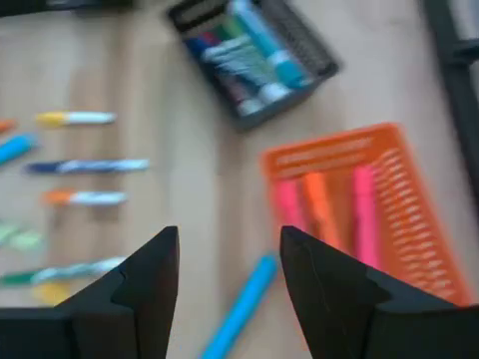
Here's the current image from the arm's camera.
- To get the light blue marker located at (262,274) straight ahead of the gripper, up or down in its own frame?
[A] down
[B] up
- [A]
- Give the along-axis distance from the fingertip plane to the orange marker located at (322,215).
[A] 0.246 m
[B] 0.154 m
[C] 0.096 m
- [B]
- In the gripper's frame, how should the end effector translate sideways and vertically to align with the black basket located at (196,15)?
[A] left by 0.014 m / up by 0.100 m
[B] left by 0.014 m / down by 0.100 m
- [A]
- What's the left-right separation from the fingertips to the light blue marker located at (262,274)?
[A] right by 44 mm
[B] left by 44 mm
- [A]
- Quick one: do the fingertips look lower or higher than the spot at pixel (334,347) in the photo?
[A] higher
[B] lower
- [A]
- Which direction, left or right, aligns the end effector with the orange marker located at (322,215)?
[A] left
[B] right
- [B]
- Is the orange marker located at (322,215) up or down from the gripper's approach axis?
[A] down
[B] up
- [A]
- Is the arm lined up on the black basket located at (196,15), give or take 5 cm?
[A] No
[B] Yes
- [A]
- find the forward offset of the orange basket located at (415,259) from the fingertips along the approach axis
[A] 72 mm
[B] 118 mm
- [B]
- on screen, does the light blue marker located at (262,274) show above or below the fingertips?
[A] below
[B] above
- [A]
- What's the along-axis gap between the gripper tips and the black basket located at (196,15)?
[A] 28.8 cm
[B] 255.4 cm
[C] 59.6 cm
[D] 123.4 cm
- [A]
